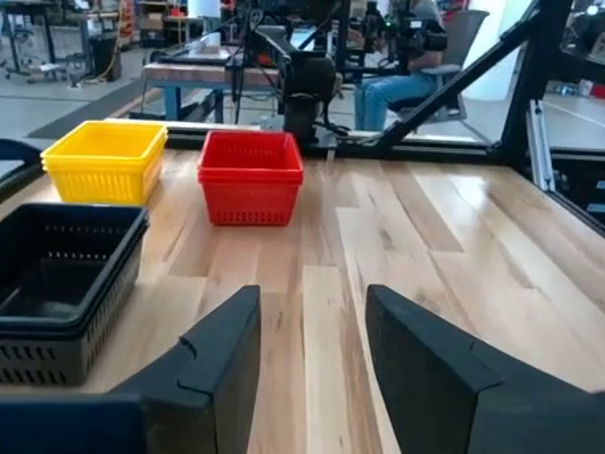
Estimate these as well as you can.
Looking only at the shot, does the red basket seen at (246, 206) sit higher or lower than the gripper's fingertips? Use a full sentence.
The red basket seen at (246, 206) is higher in the shot.

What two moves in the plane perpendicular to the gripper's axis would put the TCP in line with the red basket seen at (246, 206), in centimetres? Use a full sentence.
To center the red basket seen at (246, 206) on the tool axis, the gripper moves 5.0 cm to the left and 7.8 cm down.

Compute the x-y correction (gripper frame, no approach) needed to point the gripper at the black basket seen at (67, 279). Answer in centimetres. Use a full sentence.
In the gripper's frame, pointing the fingers straight at the black basket seen at (67, 279) calls for a shift of 19.4 cm to the left and 10.6 cm down.

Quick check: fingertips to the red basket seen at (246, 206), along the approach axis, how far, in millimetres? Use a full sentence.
To be level with the red basket seen at (246, 206), the gripper must still advance 360 mm.

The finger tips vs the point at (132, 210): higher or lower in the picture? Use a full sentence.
In the picture, the finger tips appear lower than the point at (132, 210).

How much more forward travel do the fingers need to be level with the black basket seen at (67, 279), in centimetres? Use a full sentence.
The black basket seen at (67, 279) lies ahead of the gripper tips, along the gripper axis, by 23.3 cm.

